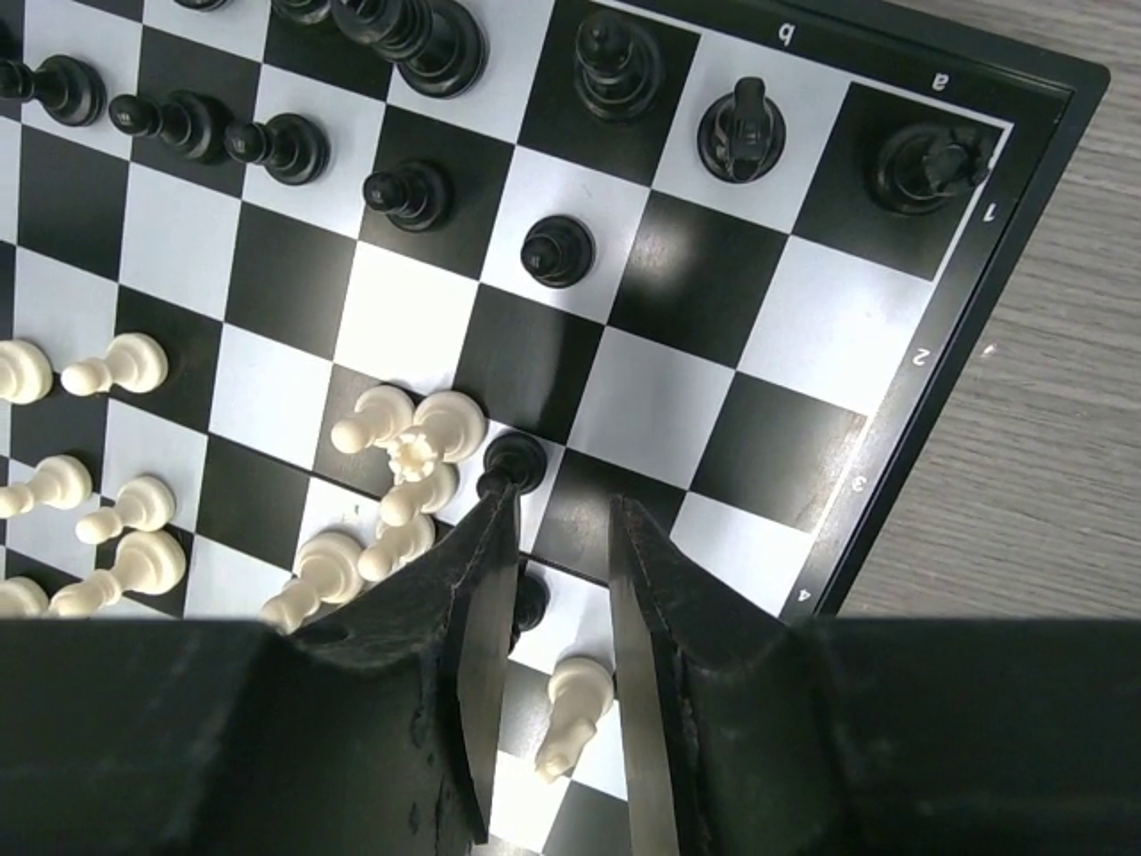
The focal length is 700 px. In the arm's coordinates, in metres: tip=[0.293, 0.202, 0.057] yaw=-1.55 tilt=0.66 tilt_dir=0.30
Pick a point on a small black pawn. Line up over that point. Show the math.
Small black pawn: pixel (65, 84)
Going straight down, the gripper lands at: (582, 477)
Gap right in the image ~ -0.122 m
Gap up in the image ~ 0.092 m
Image right, in the arm's axes = (cos(yaw), sin(yaw)) = (cos(-1.55), sin(-1.55)) = (0.021, -1.000)
Image up, in the arm's axes = (-sin(yaw), cos(yaw)) = (1.000, 0.021)
Move = gap right * image right + gap up * image up = -0.122 * (0.021, -1.000) + 0.092 * (1.000, 0.021) = (0.089, 0.124) m
Target = tip + move = (0.293, 0.202) + (0.089, 0.124) = (0.382, 0.326) m
Distance to move = sqrt(0.089**2 + 0.124**2) = 0.153 m
Already lined up (within 0.02 m)? 0.153 >= 0.02, so no
